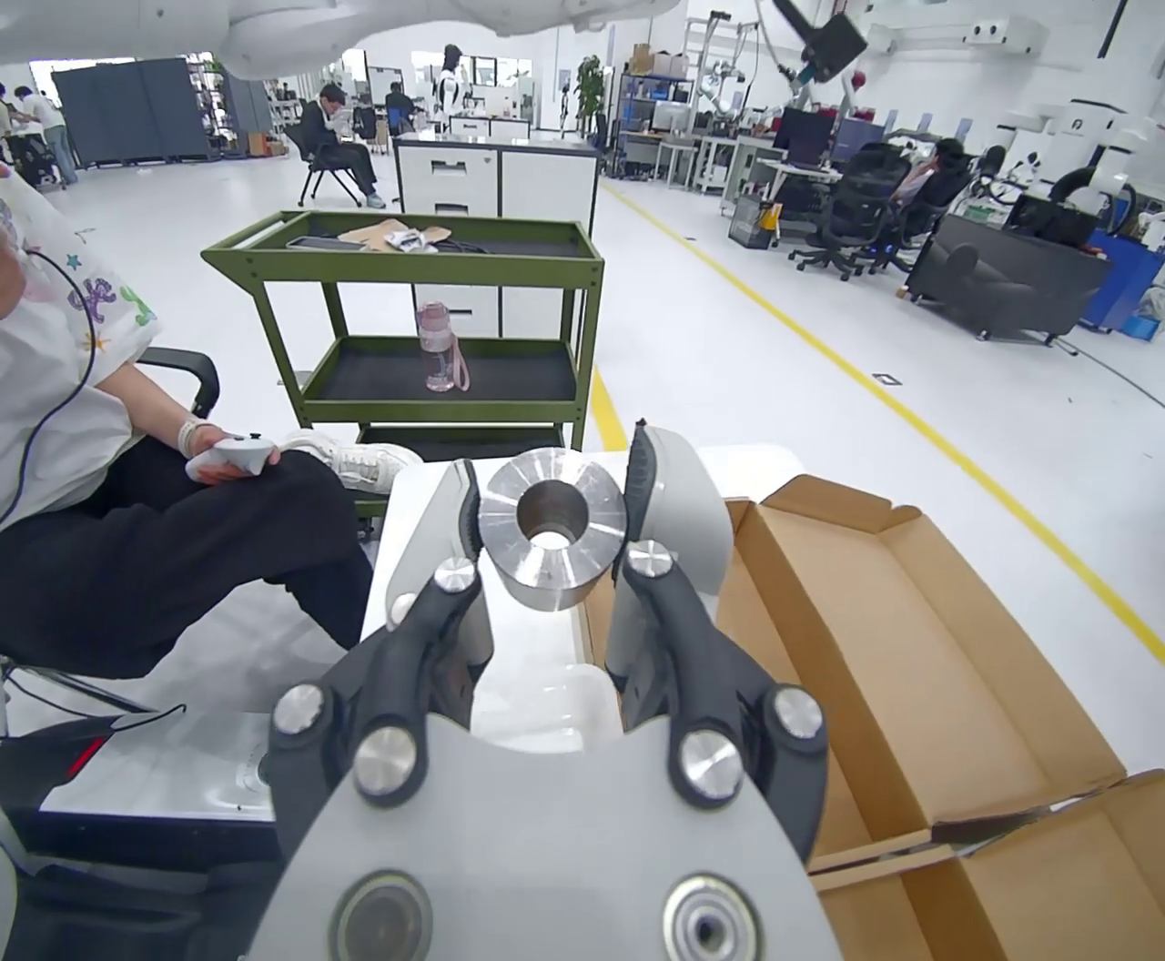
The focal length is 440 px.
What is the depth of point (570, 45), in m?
4.939
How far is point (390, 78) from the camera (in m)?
4.736
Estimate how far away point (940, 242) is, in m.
2.565
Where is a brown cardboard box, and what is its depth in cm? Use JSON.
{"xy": [957, 732], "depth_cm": 32.9}
